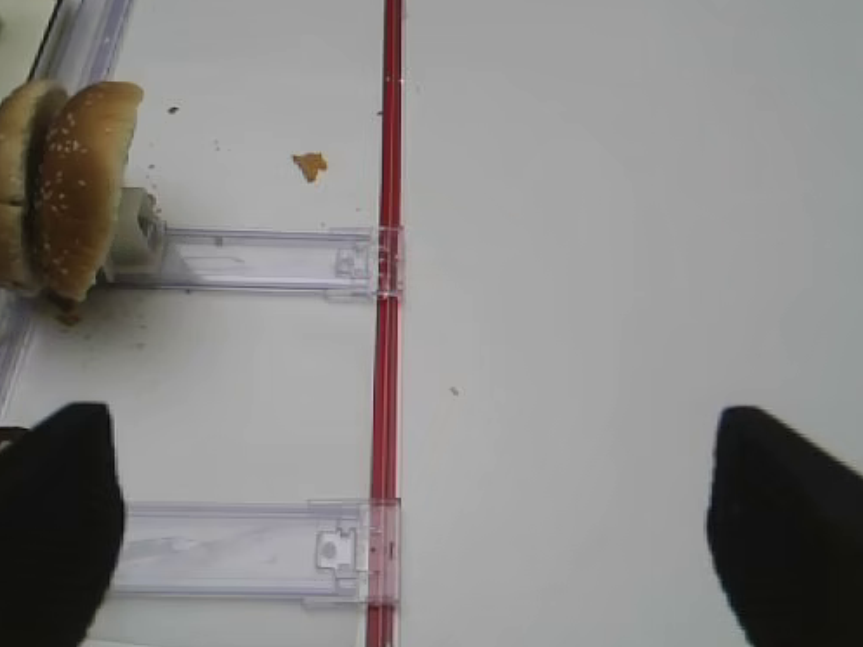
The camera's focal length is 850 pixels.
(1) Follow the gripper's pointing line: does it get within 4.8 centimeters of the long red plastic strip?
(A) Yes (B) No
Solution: (B)
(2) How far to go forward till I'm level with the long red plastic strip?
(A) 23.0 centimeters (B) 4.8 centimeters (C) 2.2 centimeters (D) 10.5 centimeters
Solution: (A)
